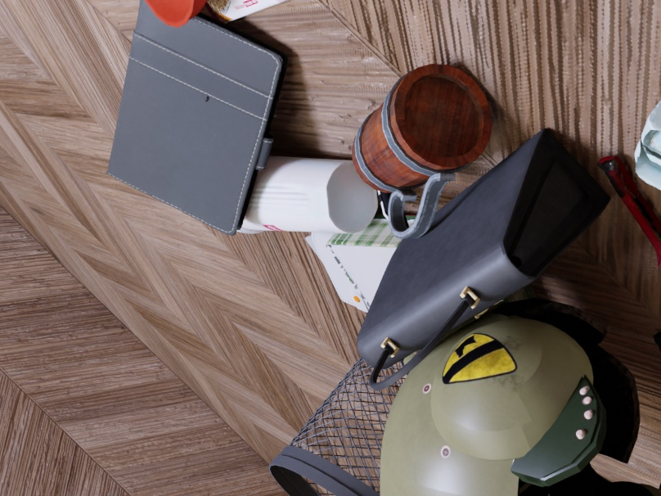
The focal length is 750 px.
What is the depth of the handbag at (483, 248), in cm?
53.3
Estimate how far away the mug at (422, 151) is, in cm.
58.8
